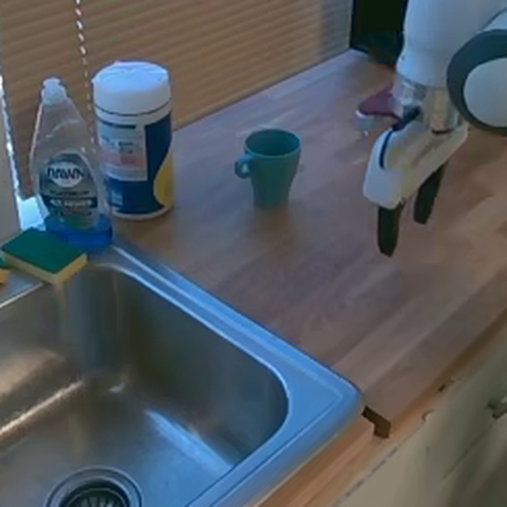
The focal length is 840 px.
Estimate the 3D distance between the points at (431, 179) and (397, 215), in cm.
9.6
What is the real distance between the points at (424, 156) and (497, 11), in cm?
17.5
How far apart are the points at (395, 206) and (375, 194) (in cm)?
5.2
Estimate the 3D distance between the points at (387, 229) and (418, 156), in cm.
10.0
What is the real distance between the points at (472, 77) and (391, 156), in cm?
14.4
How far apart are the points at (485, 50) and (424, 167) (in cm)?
21.2
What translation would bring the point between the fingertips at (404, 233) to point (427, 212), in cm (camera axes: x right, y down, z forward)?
3.2, -2.4, 1.5
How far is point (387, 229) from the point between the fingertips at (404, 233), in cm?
6.5
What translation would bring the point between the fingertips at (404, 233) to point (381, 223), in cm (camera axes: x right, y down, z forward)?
-3.9, -1.6, -5.5
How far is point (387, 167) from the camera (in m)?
0.864
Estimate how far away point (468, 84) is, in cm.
74.5
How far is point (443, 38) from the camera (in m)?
0.826
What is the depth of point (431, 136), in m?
0.897
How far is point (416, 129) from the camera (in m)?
0.881
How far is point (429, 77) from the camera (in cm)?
85.5
